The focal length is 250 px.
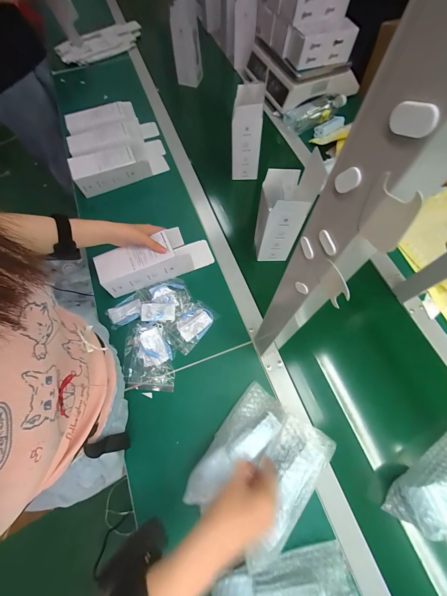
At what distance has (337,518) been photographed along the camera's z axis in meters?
0.417

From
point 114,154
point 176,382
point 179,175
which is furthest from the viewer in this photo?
point 179,175

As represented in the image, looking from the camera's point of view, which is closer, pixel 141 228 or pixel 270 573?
pixel 270 573

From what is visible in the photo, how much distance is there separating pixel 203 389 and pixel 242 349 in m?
0.112

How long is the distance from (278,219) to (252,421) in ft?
1.221

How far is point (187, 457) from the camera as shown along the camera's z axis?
1.454 ft

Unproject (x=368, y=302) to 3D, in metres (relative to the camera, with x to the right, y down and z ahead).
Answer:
(0.366, 0.012, 0.622)

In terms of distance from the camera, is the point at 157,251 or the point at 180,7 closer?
the point at 157,251

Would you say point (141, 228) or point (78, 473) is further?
point (141, 228)

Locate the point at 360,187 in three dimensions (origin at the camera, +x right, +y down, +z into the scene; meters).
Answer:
(0.069, -0.056, 0.124)

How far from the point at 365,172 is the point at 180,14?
0.948 metres

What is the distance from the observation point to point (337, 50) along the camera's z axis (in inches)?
27.84

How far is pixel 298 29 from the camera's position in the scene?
0.662 meters

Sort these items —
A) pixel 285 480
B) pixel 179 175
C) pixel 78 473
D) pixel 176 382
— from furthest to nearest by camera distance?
pixel 179 175 → pixel 176 382 → pixel 285 480 → pixel 78 473

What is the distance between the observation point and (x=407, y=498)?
388mm

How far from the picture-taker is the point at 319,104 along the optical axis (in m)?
0.734

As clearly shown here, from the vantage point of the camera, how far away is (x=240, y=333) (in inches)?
20.98

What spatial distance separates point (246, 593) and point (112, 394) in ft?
1.070

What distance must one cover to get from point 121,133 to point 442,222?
0.884 meters

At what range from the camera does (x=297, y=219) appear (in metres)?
0.457

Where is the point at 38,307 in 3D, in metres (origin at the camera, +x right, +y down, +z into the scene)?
(-0.160, 0.008, 0.214)

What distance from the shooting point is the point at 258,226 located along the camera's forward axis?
0.531m

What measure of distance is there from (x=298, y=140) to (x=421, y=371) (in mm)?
723
